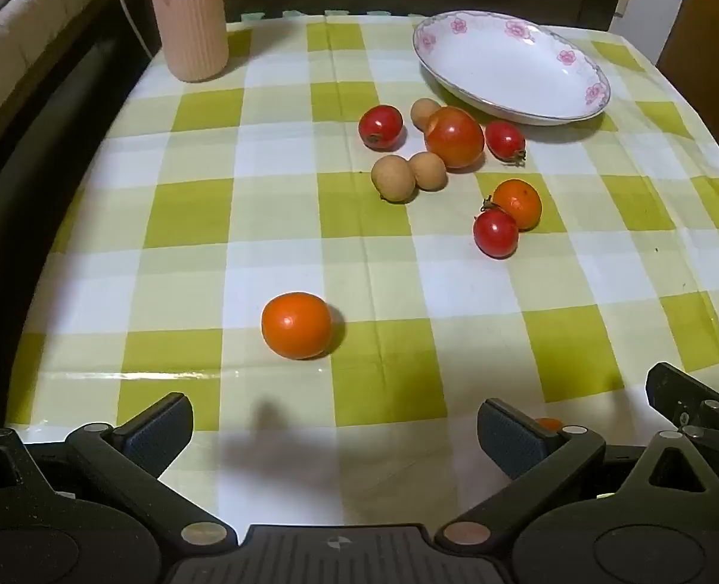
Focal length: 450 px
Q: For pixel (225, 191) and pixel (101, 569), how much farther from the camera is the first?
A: Estimated 23.6 centimetres.
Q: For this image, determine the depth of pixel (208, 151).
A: It's about 30.1 centimetres away.
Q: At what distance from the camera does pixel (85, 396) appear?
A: I'd say 20.0 centimetres.
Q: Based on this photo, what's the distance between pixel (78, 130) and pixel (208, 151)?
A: About 12.1 centimetres.
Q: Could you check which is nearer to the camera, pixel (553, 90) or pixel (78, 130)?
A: The closer one is pixel (78, 130).
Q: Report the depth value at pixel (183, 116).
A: Looks like 32.2 centimetres.
